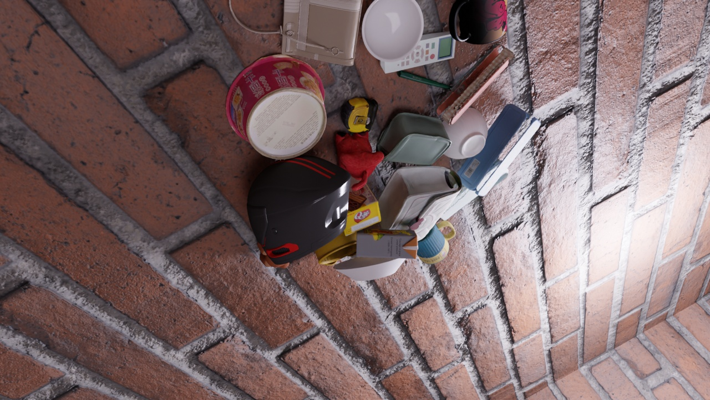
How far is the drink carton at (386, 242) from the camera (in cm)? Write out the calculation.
Opposite edges: (356, 243), (417, 245)
Real span: about 12.7 cm
Span in pixels = sqrt((417 - 356)^2 + (245 - 243)^2) = 61 px
Focal length: about 510 px
Distance from the camera = focal length * real span / span in pixels = 510 * 12.7 / 61 = 106.2 cm
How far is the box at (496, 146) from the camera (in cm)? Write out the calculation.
Opposite edges: (525, 111), (468, 189)
Real span: about 21.5 cm
Span in pixels = sqrt((525 - 468)^2 + (189 - 111)^2) = 97 px
Distance from the camera = focal length * real span / span in pixels = 510 * 21.5 / 97 = 113.0 cm
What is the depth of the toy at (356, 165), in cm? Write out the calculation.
Opposite edges: (357, 132), (357, 190)
Real span: about 11.2 cm
Span in pixels = 190 - 132 = 58 px
Distance from the camera = focal length * real span / span in pixels = 510 * 11.2 / 58 = 98.5 cm
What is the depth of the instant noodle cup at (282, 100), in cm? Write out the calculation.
Opposite edges: (276, 54), (275, 159)
Real span: about 18.0 cm
Span in pixels = sqrt((276 - 275)^2 + (159 - 54)^2) = 105 px
Distance from the camera = focal length * real span / span in pixels = 510 * 18.0 / 105 = 87.4 cm
